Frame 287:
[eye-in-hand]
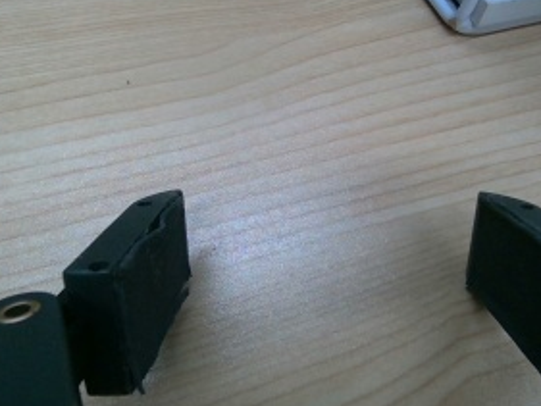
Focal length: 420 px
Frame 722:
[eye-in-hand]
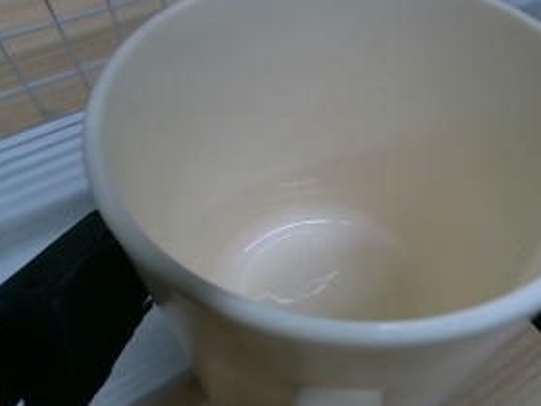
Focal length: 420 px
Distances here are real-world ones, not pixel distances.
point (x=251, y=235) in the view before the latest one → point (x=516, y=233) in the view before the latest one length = 6.1 centimetres.
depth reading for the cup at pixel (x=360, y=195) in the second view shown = 13.4 centimetres.
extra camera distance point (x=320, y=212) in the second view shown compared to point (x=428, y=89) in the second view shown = 4.3 centimetres.
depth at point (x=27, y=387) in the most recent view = 6.9 centimetres.
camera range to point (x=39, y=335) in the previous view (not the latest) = 5.5 centimetres.
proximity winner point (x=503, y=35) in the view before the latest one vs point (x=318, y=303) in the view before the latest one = Point (x=318, y=303) in the view before the latest one.
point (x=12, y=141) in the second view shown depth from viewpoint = 20.6 centimetres.
